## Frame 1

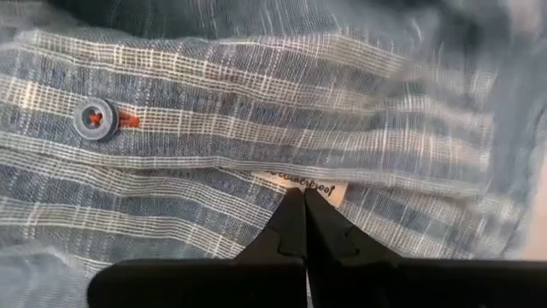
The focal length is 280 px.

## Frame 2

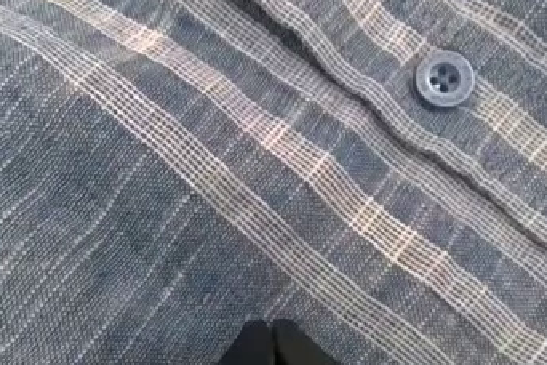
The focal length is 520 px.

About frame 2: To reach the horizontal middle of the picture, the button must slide left.
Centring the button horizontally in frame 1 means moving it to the right.
